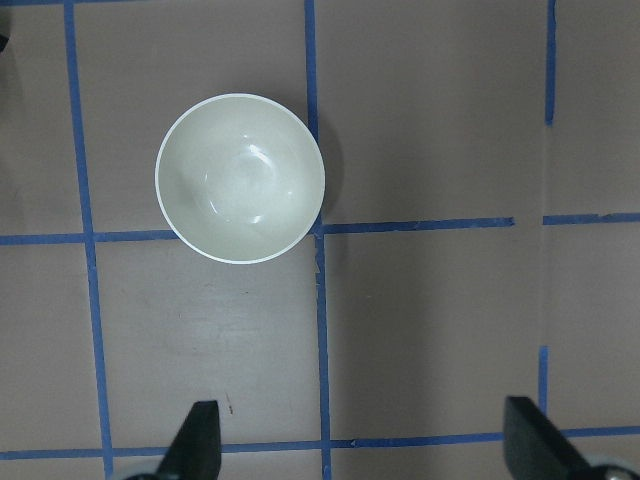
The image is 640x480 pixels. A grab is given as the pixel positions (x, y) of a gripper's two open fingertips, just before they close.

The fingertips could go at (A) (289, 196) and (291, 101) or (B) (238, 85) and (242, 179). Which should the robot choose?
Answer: B

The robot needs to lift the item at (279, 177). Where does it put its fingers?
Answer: [[247, 173], [257, 90]]

